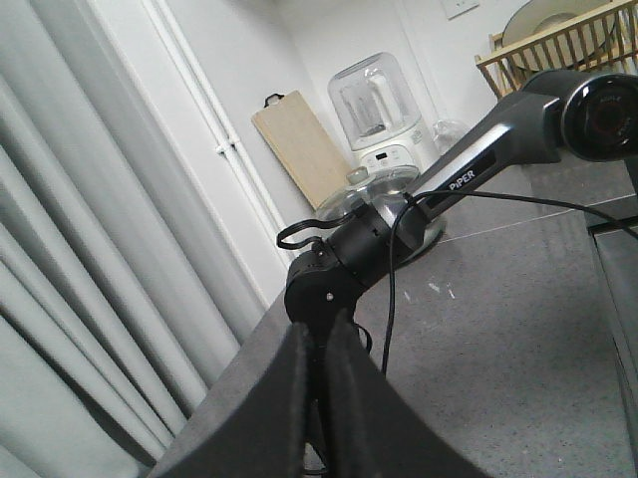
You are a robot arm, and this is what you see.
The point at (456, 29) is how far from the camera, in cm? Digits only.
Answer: 133.1
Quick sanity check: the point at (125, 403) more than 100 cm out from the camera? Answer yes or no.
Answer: no
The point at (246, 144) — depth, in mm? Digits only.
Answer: 1131
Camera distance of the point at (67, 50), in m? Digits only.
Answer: 0.828
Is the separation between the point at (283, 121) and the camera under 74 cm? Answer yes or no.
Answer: no
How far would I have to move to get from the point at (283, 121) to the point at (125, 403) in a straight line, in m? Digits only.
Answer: 0.768
